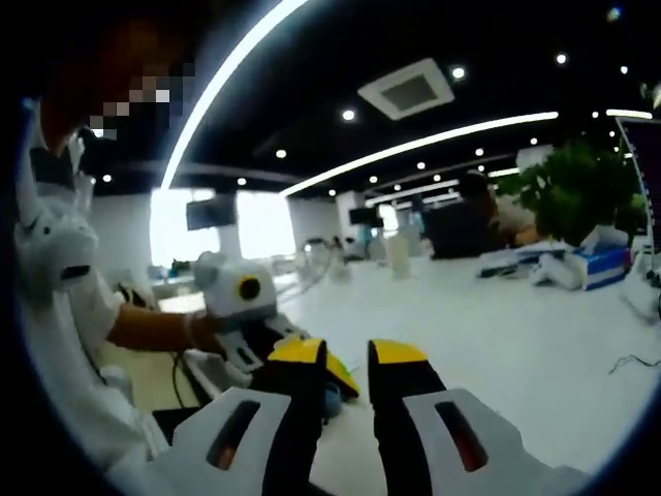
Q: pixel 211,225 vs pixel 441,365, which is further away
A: Pixel 211,225.
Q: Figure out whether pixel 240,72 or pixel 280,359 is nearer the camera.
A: Pixel 280,359.
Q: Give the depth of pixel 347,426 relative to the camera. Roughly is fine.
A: 120mm.
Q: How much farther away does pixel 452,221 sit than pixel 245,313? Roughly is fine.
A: 630mm.
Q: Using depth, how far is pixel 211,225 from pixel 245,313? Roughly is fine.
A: 2322mm.
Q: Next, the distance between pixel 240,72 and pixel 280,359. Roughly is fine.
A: 2844mm.
